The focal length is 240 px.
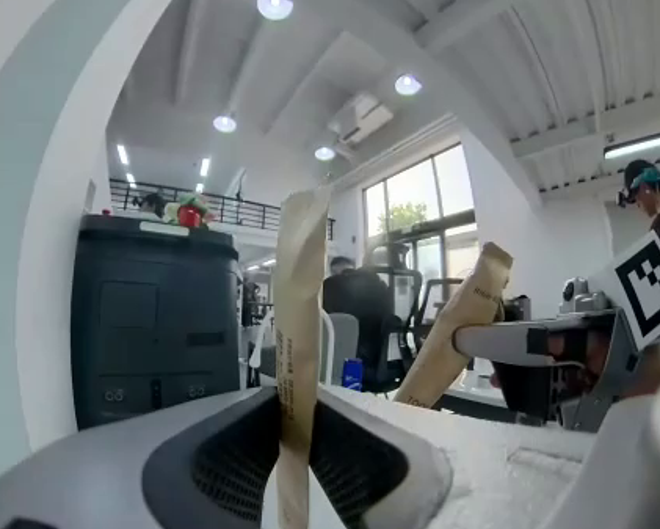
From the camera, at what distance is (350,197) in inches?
287.76

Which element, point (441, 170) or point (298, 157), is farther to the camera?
point (298, 157)

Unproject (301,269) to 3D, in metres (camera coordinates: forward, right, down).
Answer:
(0.081, -0.010, 0.002)

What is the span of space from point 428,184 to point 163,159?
6.798 m

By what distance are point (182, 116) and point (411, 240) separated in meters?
6.649

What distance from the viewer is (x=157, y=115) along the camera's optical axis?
4304mm

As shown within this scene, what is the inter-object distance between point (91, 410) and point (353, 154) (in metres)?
7.114

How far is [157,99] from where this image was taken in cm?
409.7

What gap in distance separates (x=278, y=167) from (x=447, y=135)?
178.37 inches

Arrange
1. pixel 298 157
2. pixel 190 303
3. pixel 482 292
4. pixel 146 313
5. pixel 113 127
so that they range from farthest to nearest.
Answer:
1. pixel 298 157
2. pixel 113 127
3. pixel 190 303
4. pixel 146 313
5. pixel 482 292

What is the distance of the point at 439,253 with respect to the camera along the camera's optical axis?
216.41 inches

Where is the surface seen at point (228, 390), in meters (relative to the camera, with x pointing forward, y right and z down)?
(0.653, -0.313, 0.403)

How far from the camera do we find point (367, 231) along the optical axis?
7.171 metres

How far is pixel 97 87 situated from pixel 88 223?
13.11 inches

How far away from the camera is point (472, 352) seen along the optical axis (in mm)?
181

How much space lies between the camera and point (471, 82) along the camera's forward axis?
1.578 m

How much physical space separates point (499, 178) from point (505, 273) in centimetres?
533.8

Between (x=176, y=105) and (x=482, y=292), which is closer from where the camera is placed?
(x=482, y=292)

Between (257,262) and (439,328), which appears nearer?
(439,328)

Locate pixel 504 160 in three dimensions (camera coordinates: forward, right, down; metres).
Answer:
(2.441, 2.100, -1.205)

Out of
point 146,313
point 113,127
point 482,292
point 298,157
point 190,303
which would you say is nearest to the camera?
point 482,292

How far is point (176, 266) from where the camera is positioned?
23.04 inches

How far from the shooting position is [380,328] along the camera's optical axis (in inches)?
53.37
